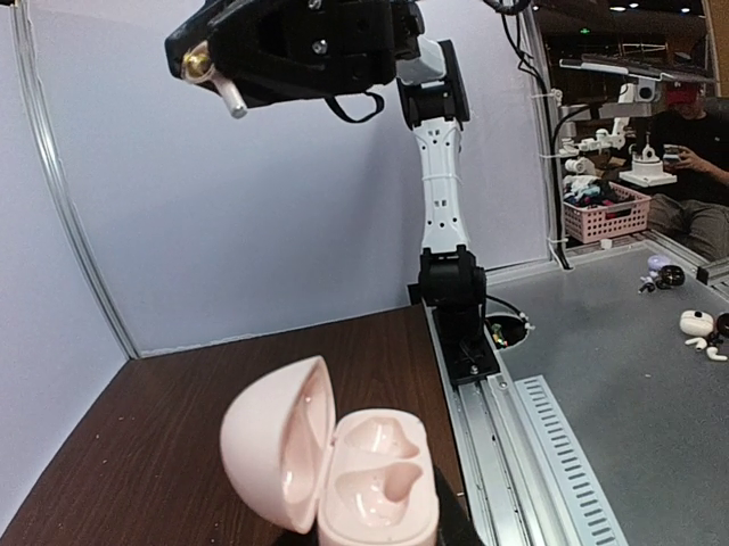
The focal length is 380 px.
The vector from the white stem at (x=230, y=96) to the charging case at (x=343, y=471) has a length of 11.8 centimeters.
In terms of distance to the camera, between pixel (x=215, y=241) and the charging case at (x=343, y=471) the larger belongs to pixel (x=215, y=241).
Of pixel (x=196, y=350) and the white stem at (x=230, y=96), the more distant from the viewpoint is pixel (x=196, y=350).
Between pixel (x=513, y=464) and pixel (x=183, y=19), the greater distance from the camera belongs to pixel (x=183, y=19).
The 3D distance between pixel (x=215, y=241) and pixel (x=525, y=80) comes to 67.1 centimeters.
The distance from the camera to pixel (x=518, y=416) comes out to 40.5 centimeters.
Pixel (x=525, y=80) lies at roughly 58.9 centimeters from the camera.
